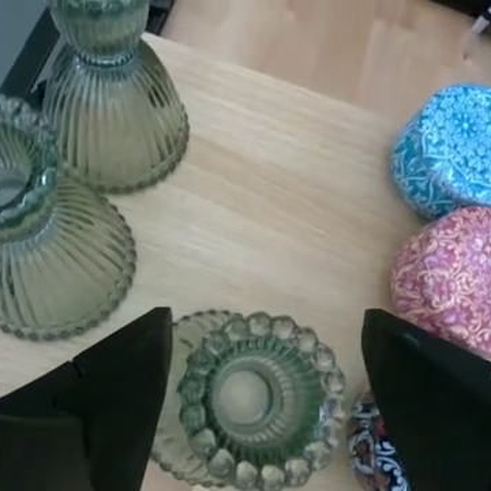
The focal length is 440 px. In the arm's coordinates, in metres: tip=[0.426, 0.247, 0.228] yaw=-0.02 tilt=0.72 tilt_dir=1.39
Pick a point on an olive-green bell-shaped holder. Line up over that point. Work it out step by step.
Olive-green bell-shaped holder: at (259, 400)
Where the gripper would land: (265, 327)
Gap right in the picture ≈ -0.001 m
Gap up in the picture ≈ -0.017 m
Picture right, in the arm's axes = (cos(yaw), sin(yaw)) = (cos(-0.02), sin(-0.02)) = (1.000, -0.020)
Picture up, in the arm's axes = (-sin(yaw), cos(yaw)) = (0.020, 1.000)
Move = gap right × picture right + gap up × picture up = -0.001 × (1.000, -0.020) + (-0.017) × (0.020, 1.000) = (-0.001, -0.017) m
Target = tip + move = (0.426, 0.247) + (-0.001, -0.017) = (0.425, 0.230) m
Distance to move = √((-0.001)² + (-0.017)²) = 0.017 m
Already lined up (within 0.02 m)? 0.017 < 0.02, so yes
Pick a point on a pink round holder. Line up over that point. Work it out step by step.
Pink round holder: at (476, 278)
Where the gripper would land: (265, 327)
Gap right in the picture ≈ 0.097 m
Gap up in the picture ≈ 0.030 m
Picture right, in the arm's axes = (cos(yaw), sin(yaw)) = (cos(-0.02), sin(-0.02)) = (1.000, -0.020)
Picture up, in the arm's axes = (-sin(yaw), cos(yaw)) = (0.020, 1.000)
Move = gap right × picture right + gap up × picture up = 0.097 × (1.000, -0.020) + 0.030 × (0.020, 1.000) = (0.098, 0.028) m
Target = tip + move = (0.426, 0.247) + (0.098, 0.028) = (0.524, 0.275) m
Distance to move = √(0.098² + 0.028²) = 0.102 m
Already lined up (within 0.02 m)? 0.102 ≥ 0.02, so no
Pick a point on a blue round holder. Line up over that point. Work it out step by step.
Blue round holder: at (468, 147)
Where the gripper would land: (265, 327)
Gap right in the picture ≈ 0.104 m
Gap up in the picture ≈ 0.089 m
Picture right, in the arm's axes = (cos(yaw), sin(yaw)) = (cos(-0.02), sin(-0.02)) = (1.000, -0.020)
Picture up, in the arm's axes = (-sin(yaw), cos(yaw)) = (0.020, 1.000)
Move = gap right × picture right + gap up × picture up = 0.104 × (1.000, -0.020) + 0.089 × (0.020, 1.000) = (0.106, 0.087) m
Target = tip + move = (0.426, 0.247) + (0.106, 0.087) = (0.532, 0.334) m
Distance to move = √(0.106² + 0.087²) = 0.137 m
Already lined up (within 0.02 m)? 0.137 ≥ 0.02, so no
